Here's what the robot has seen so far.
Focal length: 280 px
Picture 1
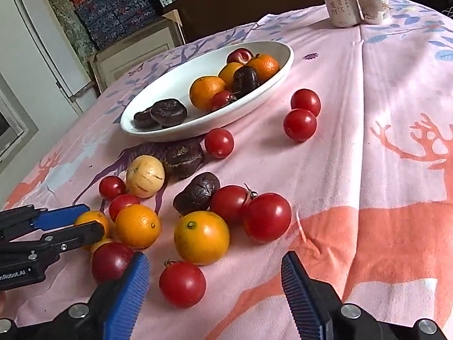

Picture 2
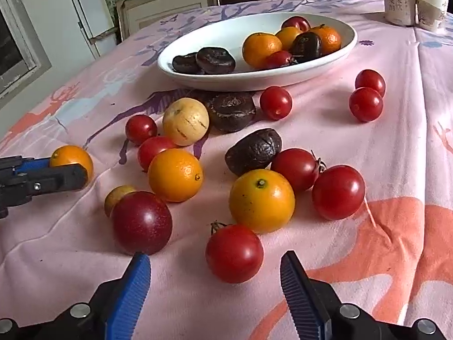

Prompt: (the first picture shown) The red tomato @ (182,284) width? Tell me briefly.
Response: To grasp the red tomato @ (182,284), the gripper must open about 2.9 cm.

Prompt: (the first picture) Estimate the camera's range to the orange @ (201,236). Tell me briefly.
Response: Seen from the camera, the orange @ (201,236) lies at a depth of 17.0 cm.

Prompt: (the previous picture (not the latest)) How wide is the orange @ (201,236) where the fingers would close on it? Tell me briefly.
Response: The true width of the orange @ (201,236) is 3.6 cm.

